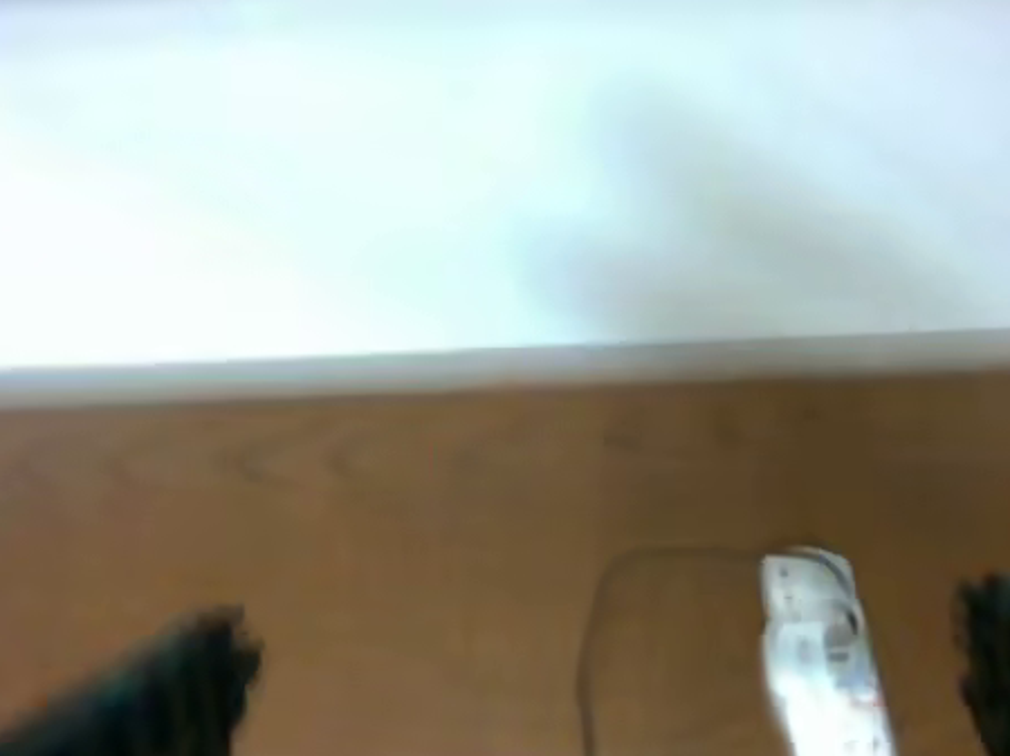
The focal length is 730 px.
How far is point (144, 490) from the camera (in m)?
0.632
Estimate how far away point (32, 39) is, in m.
0.416
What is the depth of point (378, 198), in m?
0.515
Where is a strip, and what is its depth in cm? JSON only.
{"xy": [822, 660], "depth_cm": 48.3}
